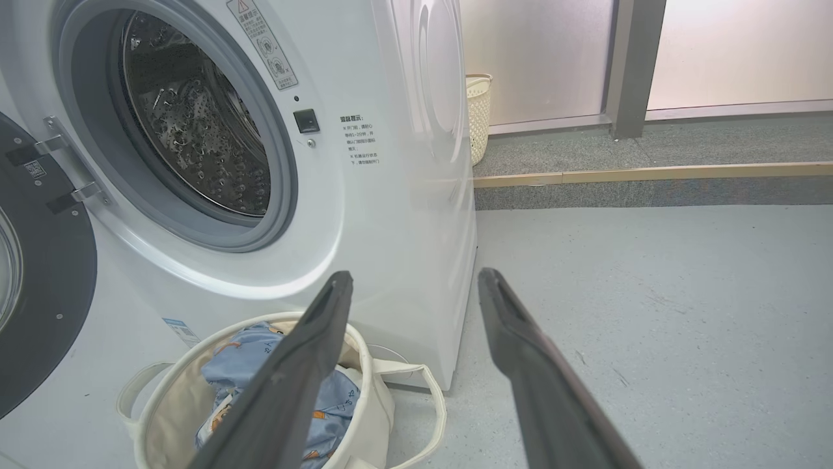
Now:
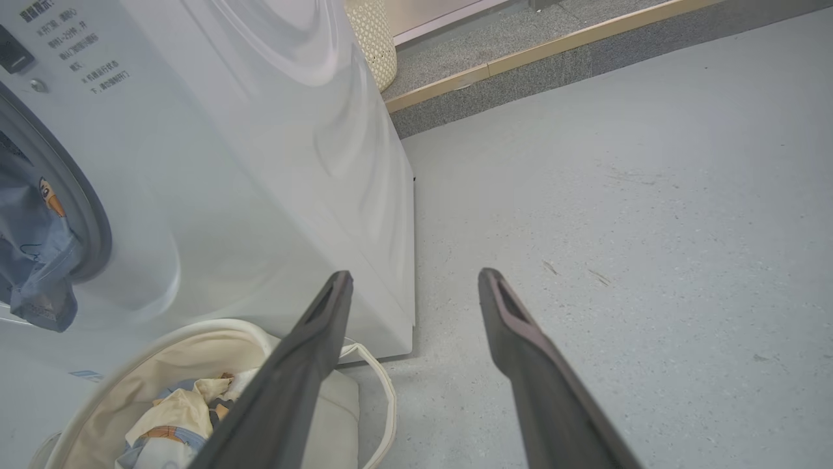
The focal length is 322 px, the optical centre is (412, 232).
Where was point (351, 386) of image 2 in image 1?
[391, 402]
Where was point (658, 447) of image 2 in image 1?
out of view
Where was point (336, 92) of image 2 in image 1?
[453, 176]
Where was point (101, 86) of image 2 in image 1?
[359, 162]
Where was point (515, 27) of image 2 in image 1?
[591, 147]
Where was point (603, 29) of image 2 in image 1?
[668, 172]
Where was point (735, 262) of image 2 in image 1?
[741, 399]
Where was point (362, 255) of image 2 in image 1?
[441, 299]
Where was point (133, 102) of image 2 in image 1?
[372, 174]
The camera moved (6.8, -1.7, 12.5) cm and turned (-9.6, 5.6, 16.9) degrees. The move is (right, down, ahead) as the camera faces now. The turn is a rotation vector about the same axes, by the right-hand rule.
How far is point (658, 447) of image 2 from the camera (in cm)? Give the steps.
Same point in image 1: out of view, so can't triangulate
Estimated depth: about 31.4 cm
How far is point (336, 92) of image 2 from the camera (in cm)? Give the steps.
Same point in image 1: (453, 176)
Lens distortion: small
Corrected for the turn = (453, 176) rotated by (9.6, -5.6, -16.9) degrees = (396, 114)
Disparity in x = 396 - 336 = 60 px
Pixels from centre = 396 - 412 = -16 px
Depth = (focal length * move right - pixels from centre * move ahead) / disparity = (322 * 6.8 - (-16) * 12.5) / 60 = (2189.6 - (-200)) / 60 = 2389.6 / 60 = 39.8 cm
